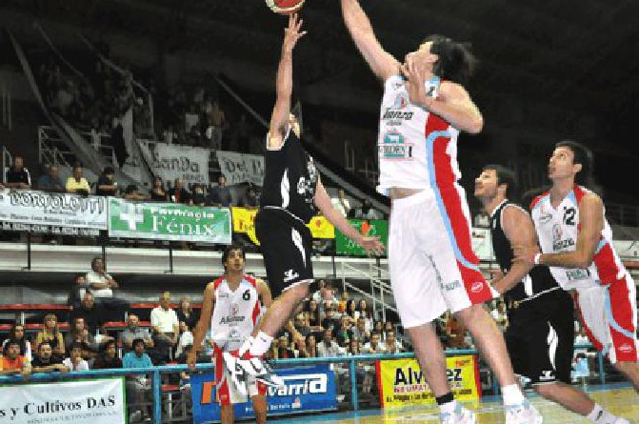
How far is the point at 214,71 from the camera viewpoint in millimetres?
26389

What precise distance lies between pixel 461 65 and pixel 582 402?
2.47 meters

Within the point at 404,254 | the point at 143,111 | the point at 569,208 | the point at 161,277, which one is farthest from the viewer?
the point at 143,111

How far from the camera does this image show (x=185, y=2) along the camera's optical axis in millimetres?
23665

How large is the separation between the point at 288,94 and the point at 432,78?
1.78 m

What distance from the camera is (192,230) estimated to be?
16021 mm

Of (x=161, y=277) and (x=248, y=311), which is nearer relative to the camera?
(x=248, y=311)

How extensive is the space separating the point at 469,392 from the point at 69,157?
11.1 m

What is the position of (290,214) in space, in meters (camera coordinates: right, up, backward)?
(-0.21, -0.02, -5.87)

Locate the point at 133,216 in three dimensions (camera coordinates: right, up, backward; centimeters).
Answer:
(-355, -9, -1524)

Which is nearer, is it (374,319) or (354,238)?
(354,238)

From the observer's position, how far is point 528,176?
33.1 meters

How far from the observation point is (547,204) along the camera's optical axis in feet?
17.8

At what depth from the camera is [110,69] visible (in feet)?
71.7

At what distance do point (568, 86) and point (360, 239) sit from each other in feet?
97.5

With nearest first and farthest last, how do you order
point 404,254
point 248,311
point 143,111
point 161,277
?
point 404,254
point 248,311
point 161,277
point 143,111

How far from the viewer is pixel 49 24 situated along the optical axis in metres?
22.7

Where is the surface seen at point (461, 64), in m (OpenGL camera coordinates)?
(0.79, 0.82, -4.39)

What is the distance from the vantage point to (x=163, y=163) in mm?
19576

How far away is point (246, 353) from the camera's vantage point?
5.20m

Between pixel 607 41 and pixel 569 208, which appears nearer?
pixel 569 208

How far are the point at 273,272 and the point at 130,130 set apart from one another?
15267 mm

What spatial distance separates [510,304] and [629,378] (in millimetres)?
930
